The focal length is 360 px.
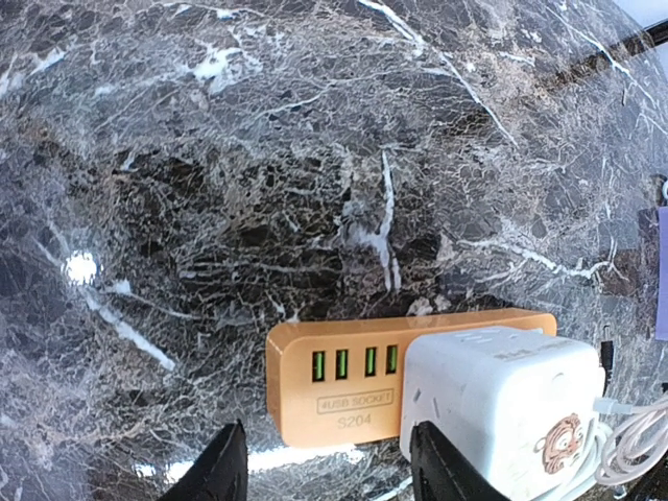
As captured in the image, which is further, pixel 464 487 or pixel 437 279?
pixel 437 279

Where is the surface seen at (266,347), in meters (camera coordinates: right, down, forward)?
(-0.025, 0.041, 0.151)

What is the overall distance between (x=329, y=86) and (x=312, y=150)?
0.124 feet

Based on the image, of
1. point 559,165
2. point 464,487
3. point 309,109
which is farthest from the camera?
point 559,165

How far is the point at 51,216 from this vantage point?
5.02 inches

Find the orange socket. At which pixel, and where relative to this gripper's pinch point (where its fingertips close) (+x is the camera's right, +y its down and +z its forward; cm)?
[336, 395], offset (0.2, 0.2, 3.9)

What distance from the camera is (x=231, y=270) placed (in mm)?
153

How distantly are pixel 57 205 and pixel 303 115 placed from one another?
123mm

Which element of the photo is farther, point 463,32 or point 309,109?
point 463,32

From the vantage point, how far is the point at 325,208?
0.547 ft

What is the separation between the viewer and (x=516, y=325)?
163mm

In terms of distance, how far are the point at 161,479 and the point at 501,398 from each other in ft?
0.505

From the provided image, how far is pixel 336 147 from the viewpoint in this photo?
0.170m

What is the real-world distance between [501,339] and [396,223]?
0.082m

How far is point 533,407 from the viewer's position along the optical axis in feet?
0.283

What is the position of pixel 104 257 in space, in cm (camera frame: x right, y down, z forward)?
(-9.5, 0.2, 13.5)

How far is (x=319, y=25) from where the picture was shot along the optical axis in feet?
0.558

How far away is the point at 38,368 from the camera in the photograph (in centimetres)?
12.2
